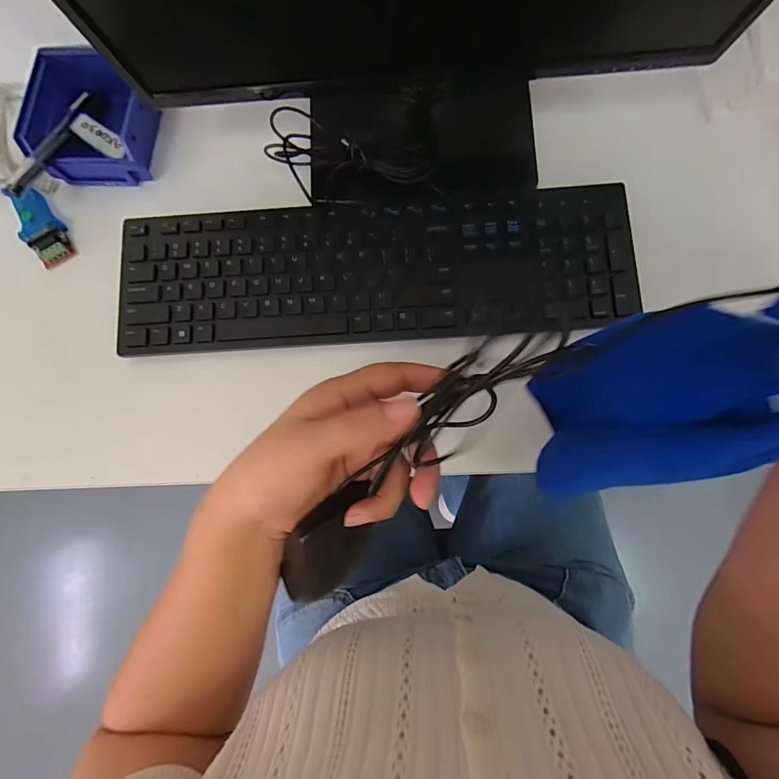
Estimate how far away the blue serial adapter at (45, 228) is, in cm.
38.2
